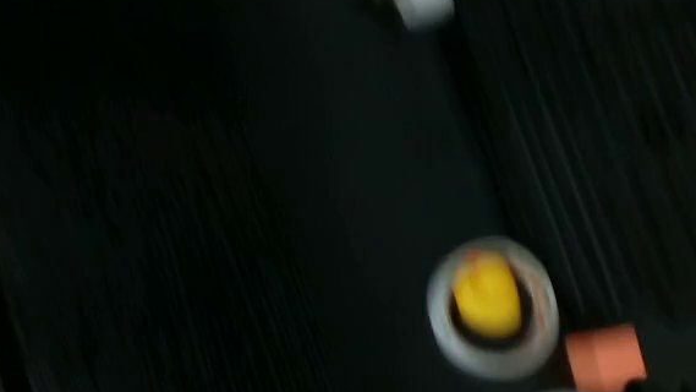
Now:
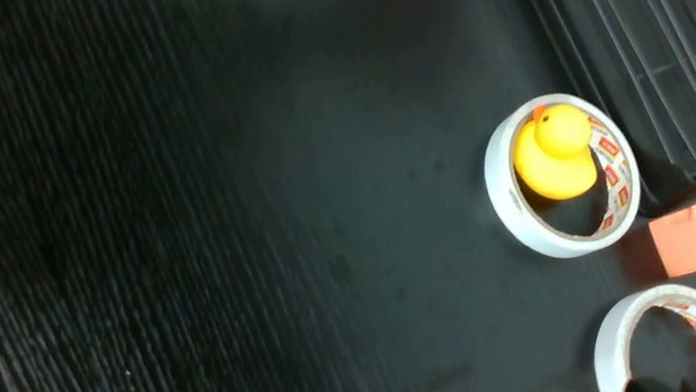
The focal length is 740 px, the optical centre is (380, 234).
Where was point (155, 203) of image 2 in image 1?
[166, 323]
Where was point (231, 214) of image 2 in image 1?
[221, 332]
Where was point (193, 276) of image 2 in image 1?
[188, 378]
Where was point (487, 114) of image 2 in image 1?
[436, 254]
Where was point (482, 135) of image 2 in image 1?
[430, 271]
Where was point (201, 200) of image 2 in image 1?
[199, 320]
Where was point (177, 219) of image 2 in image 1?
[181, 335]
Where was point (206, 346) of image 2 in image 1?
out of view
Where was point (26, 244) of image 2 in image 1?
[72, 351]
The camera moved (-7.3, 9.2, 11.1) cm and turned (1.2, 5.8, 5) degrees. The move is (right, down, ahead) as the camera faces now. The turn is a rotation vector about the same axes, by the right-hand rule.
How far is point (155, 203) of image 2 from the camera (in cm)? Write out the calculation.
In image 1: (166, 323)
Lens distortion: small
Without the rotation = (166, 323) rotated by (-1.2, -5.8, -5) degrees = (91, 365)
Parallax in y = 365 − 203 = 162 px
Pixels from centre = 365 − 234 = 131 px
Depth = (focal length × move down − pixels from centre × move ahead) / parallax = (740 × 9.2 − 131 × 11.1) / 162 = (6808 − 1454.1) / 162 = 5353.9 / 162 = 33.0 cm
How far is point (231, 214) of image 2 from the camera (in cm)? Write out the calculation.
In image 1: (221, 332)
Lens distortion: small
Without the rotation = (221, 332) rotated by (-1.2, -5.8, -5) degrees = (150, 368)
Parallax in y = 368 − 214 = 154 px
Pixels from centre = 368 − 234 = 134 px
Depth = (focal length × move down − pixels from centre × move ahead) / parallax = (740 × 9.2 − 134 × 11.1) / 154 = (6808 − 1487.4) / 154 = 5320.6 / 154 = 34.5 cm
